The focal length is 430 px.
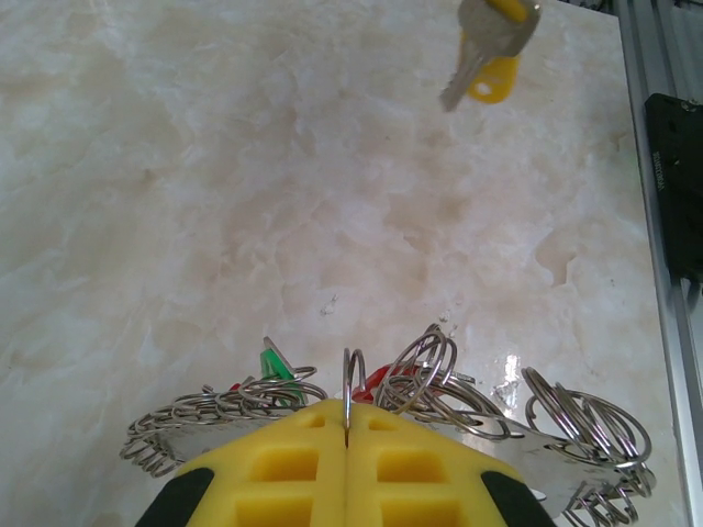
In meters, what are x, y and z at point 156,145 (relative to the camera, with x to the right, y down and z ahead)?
(-0.134, -0.087, 0.306)

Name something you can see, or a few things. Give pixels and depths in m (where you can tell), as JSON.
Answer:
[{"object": "keyring", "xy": [461, 383]}, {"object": "yellow tag", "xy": [500, 77]}, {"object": "black base block", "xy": [677, 176], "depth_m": 0.339}]

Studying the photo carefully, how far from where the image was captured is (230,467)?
0.07m

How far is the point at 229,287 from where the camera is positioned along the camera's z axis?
0.26m

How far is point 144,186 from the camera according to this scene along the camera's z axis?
0.29 meters

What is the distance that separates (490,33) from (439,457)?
0.427 ft

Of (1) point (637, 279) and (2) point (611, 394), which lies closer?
(2) point (611, 394)

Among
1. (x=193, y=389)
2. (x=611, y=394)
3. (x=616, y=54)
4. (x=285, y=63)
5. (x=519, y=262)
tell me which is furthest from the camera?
(x=616, y=54)

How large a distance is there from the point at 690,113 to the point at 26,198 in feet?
1.76

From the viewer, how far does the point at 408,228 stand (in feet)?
0.98

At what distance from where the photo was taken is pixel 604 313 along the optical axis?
0.933 feet

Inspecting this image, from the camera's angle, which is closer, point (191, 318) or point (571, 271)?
point (191, 318)

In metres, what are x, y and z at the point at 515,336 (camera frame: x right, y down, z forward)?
(0.107, 0.043, 0.268)

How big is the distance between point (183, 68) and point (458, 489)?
14.84 inches

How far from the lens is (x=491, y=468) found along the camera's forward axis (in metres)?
0.07

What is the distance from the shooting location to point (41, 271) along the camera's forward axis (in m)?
0.25

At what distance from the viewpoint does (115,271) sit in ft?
0.84

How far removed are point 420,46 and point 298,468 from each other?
16.44 inches
